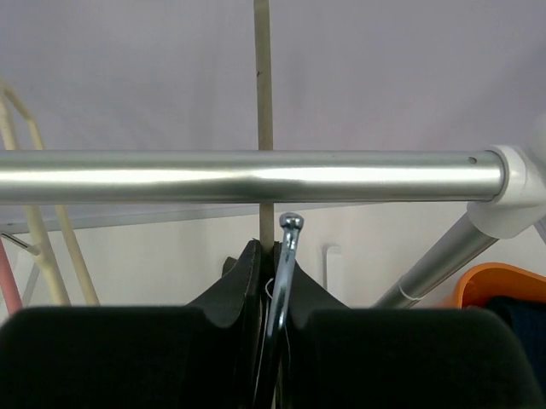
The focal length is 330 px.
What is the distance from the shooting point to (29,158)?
0.379ft

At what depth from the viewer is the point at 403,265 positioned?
25.05 inches

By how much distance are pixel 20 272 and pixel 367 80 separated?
2.103 ft

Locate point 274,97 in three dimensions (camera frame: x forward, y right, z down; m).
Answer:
(0.461, 0.000, -0.153)

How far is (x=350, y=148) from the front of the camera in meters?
0.58

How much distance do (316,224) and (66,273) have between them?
470mm

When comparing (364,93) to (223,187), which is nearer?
(223,187)

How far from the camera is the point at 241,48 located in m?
0.39

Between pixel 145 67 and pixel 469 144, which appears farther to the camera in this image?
pixel 469 144

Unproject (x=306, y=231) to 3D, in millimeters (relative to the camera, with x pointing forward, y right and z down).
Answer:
(663, 64, 47)

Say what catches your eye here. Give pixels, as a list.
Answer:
- hanger hook (288, 247)

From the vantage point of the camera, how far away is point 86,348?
3.1cm

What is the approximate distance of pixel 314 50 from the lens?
1.344 feet

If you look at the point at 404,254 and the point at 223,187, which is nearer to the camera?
the point at 223,187

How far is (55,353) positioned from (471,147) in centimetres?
72.3

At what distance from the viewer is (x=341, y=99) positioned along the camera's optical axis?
0.48m

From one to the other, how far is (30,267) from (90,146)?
0.835 ft

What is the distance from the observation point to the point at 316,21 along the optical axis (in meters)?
0.38
